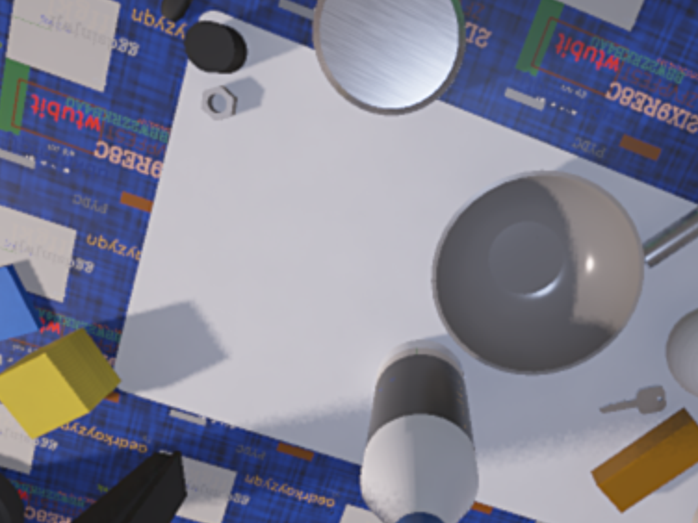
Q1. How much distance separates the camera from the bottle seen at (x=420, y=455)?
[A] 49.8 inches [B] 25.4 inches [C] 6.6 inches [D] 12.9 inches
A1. [D] 12.9 inches

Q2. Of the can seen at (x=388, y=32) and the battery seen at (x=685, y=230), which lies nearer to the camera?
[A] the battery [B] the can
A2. [B] the can

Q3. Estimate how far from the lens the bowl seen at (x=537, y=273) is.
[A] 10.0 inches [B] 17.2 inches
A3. [B] 17.2 inches

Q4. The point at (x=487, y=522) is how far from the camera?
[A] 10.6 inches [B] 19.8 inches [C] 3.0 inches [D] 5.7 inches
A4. [B] 19.8 inches

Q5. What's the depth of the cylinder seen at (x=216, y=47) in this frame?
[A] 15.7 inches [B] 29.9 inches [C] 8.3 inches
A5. [A] 15.7 inches

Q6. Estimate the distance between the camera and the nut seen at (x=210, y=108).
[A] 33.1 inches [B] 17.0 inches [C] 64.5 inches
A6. [B] 17.0 inches

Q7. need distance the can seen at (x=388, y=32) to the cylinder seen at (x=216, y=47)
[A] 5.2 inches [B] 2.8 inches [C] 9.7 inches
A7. [A] 5.2 inches

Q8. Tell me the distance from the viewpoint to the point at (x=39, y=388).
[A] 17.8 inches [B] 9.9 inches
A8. [A] 17.8 inches

